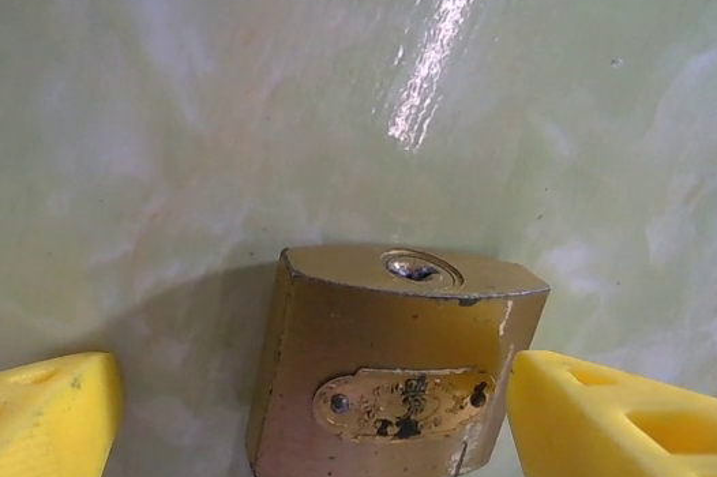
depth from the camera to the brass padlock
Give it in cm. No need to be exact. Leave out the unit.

8

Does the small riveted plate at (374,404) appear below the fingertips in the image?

yes

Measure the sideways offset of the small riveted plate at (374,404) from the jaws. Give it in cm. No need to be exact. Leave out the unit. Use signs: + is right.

1

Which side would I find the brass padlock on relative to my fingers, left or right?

right

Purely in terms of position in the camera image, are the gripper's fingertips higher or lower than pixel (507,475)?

higher

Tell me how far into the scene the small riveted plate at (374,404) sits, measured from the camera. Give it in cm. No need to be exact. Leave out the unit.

9

